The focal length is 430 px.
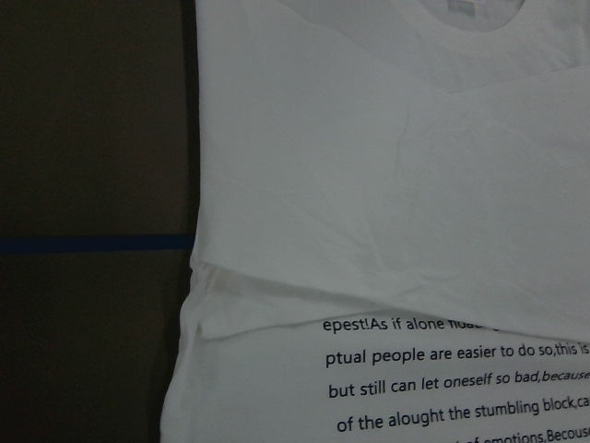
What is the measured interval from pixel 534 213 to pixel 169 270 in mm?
299

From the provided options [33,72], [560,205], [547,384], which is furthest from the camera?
[560,205]

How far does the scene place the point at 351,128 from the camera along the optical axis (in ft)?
1.095

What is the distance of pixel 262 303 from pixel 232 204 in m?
0.070

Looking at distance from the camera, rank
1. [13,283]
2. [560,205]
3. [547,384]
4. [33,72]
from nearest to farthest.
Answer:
[13,283] < [33,72] < [547,384] < [560,205]

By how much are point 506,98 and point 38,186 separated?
0.377m

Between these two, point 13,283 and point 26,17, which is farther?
point 26,17

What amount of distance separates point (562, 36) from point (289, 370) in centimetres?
40.7

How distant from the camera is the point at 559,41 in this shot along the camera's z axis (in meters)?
0.413

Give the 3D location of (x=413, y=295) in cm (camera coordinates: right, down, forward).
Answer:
(8.7, 5.3, 31.8)

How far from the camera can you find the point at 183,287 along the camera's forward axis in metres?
0.279

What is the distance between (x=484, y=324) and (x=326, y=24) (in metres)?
0.267

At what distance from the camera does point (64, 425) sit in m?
0.247

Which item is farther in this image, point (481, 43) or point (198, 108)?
point (481, 43)

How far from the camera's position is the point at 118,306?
26.7 cm

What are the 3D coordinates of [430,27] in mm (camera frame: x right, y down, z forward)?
(119, -172, 375)

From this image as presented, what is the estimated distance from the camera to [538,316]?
34.2 cm

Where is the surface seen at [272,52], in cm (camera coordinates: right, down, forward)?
(-1.8, -13.2, 32.9)

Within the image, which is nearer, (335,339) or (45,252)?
(45,252)

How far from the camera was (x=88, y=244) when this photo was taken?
268 mm

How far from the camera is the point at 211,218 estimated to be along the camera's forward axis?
291 mm

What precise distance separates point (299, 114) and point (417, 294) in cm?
16.1

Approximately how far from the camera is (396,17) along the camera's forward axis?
0.367m
